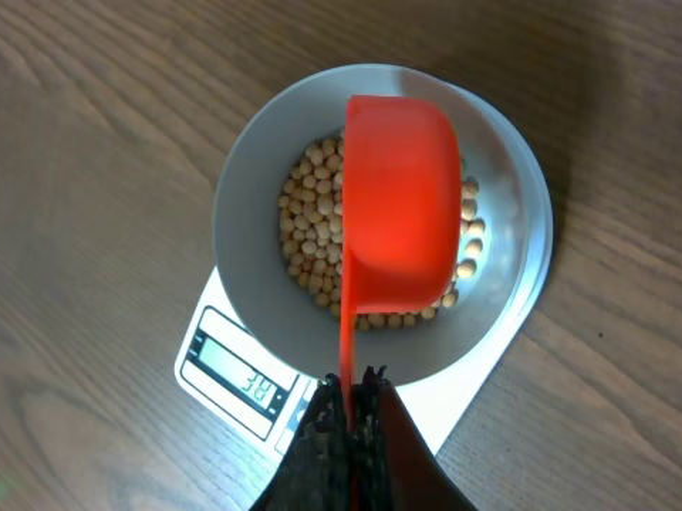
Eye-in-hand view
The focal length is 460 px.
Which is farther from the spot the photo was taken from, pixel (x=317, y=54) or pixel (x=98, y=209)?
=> pixel (x=98, y=209)
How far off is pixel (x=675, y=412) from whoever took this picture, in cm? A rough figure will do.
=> 21
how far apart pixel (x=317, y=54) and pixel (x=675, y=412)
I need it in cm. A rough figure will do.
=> 25
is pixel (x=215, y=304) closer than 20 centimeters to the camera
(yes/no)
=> No.
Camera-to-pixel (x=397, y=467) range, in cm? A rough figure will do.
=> 6
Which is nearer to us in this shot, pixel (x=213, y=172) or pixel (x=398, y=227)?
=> pixel (x=398, y=227)
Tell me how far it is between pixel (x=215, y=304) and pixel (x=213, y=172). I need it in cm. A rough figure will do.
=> 8
